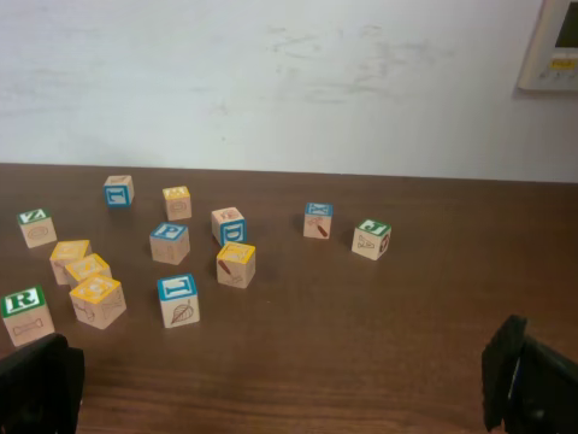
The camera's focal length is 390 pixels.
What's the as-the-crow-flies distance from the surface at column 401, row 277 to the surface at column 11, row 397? The estimated distance from the surface at column 11, row 397 to the surface at column 401, row 277 is 381 mm.
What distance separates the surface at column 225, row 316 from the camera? The camera's distance to the surface at column 225, row 316 comes out to 344 mm.
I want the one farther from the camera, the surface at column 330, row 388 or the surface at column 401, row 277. As for the surface at column 330, row 388 and the surface at column 401, row 277, the farther away is the surface at column 401, row 277.
